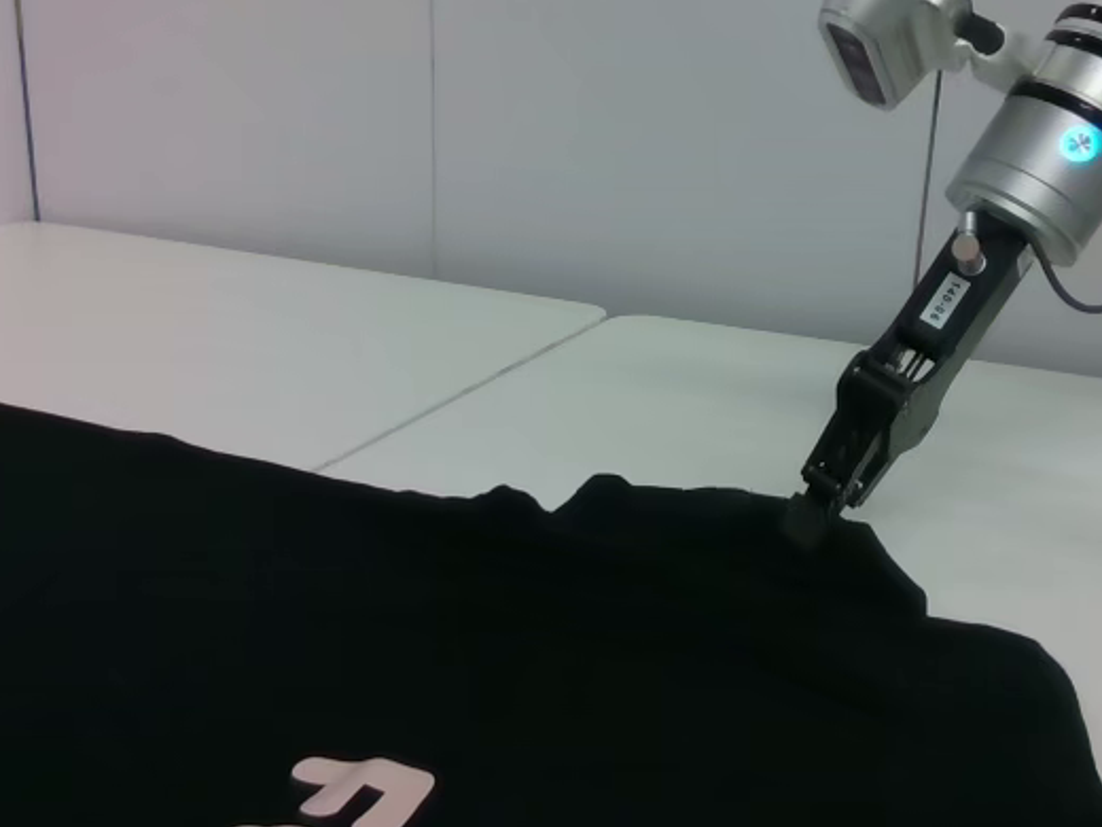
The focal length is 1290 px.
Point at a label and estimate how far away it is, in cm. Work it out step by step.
Pixel: (950, 291)
Edge pixels: (931, 323), (960, 279)
Apparent size = √((960 − 931)² + (323 − 279)²) = 53 px
Physical size ≈ 2.0 cm
Depth = focal length × physical size ÷ apparent size = 1290 × 2.0 ÷ 53 = 48.7 cm
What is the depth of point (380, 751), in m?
0.396
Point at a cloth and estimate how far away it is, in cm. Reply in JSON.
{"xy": [212, 658], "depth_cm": 44.7}
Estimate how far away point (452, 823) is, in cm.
36.4
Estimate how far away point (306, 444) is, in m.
0.649
